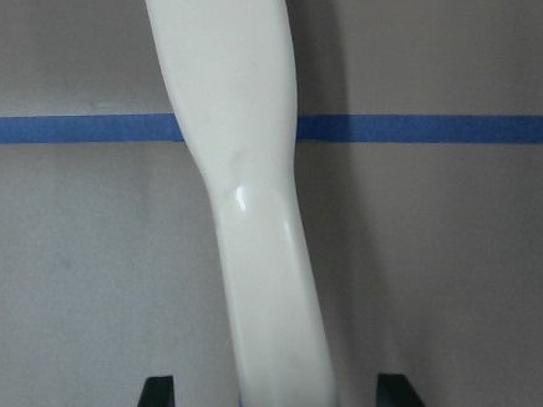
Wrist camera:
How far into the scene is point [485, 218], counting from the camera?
21.4 centimeters
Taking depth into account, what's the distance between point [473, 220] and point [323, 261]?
5.6 centimeters
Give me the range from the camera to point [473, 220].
21.3 centimeters
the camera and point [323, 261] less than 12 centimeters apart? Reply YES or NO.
NO
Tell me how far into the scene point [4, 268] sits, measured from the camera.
21.3 centimeters
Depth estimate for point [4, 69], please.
21.1 centimeters
